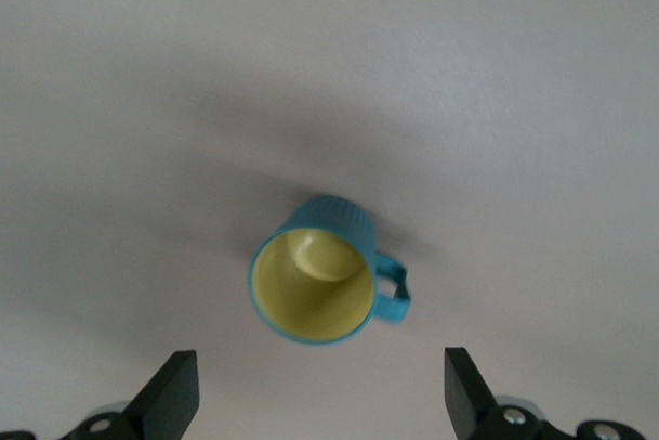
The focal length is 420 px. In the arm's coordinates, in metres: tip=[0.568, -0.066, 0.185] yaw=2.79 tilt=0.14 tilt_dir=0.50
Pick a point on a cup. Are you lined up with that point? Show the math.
Cup: pixel (314, 274)
Going straight down, the gripper lands at: (353, 227)
Error right in the picture ≈ -0.033 m
Error up in the picture ≈ -0.040 m
Picture right, in the arm's axes = (cos(yaw), sin(yaw)) = (cos(2.79), sin(2.79)) = (-0.939, 0.344)
Picture up, in the arm's axes = (-sin(yaw), cos(yaw)) = (-0.344, -0.939)
Move = error right × picture right + error up × picture up = -0.033 × (-0.939, 0.344) + (-0.040) × (-0.344, -0.939) = (0.045, 0.026) m
New position = tip + move = (0.568, -0.066) + (0.045, 0.026) = (0.613, -0.040) m
Distance to move = √(0.045² + 0.026²) = 0.052 m
Lined up (within 0.02 m)? 0.052 ≥ 0.02, so no
